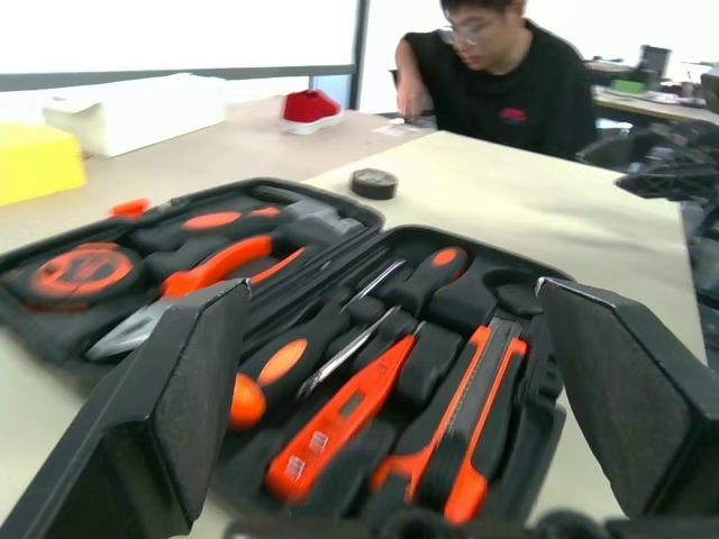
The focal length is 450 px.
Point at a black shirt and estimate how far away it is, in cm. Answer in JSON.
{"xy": [507, 79], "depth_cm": 90.1}
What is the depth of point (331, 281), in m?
0.272
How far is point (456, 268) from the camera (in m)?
0.304
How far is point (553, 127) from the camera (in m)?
0.891
